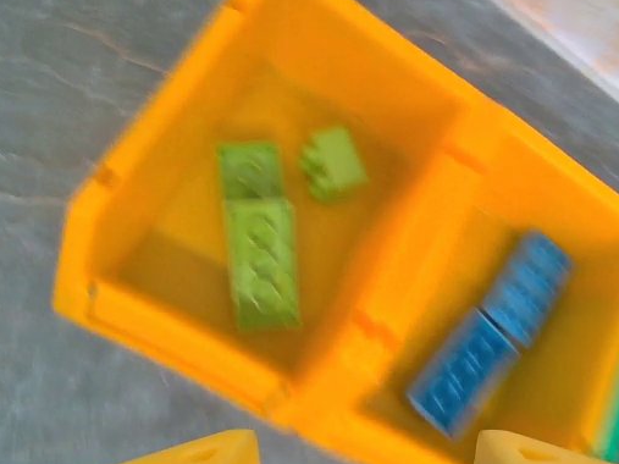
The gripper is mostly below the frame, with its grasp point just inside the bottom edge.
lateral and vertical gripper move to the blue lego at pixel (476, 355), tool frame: 6.2 centimeters right, 8.6 centimeters down
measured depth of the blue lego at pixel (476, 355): 26.9 centimeters
